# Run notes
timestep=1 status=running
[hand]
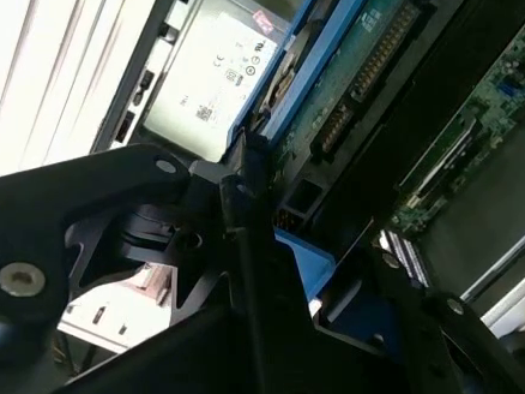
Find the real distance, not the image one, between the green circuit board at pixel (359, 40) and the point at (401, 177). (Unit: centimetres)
approximately 3.8 cm
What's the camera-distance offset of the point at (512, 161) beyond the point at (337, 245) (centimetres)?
approximately 33.9 cm
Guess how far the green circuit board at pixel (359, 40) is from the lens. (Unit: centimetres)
approximately 12.5 cm
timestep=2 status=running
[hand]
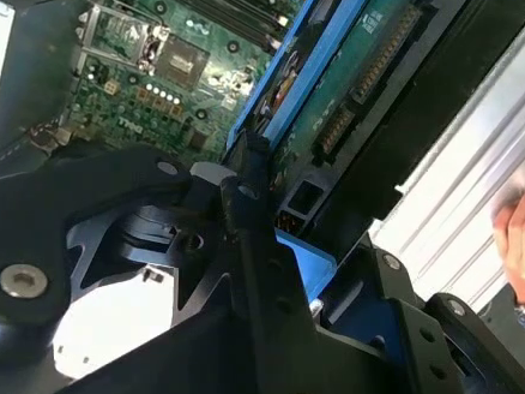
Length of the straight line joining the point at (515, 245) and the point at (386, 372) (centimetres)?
approximately 46.8 cm
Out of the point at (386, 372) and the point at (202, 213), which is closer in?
the point at (386, 372)
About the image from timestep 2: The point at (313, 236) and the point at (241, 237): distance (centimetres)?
approximately 3.5 cm
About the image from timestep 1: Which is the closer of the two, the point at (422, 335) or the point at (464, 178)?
the point at (422, 335)
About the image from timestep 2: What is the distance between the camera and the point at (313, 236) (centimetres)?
approximately 12.9 cm
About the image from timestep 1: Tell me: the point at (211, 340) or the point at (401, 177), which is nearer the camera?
the point at (211, 340)
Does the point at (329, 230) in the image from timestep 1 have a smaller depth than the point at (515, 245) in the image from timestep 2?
yes
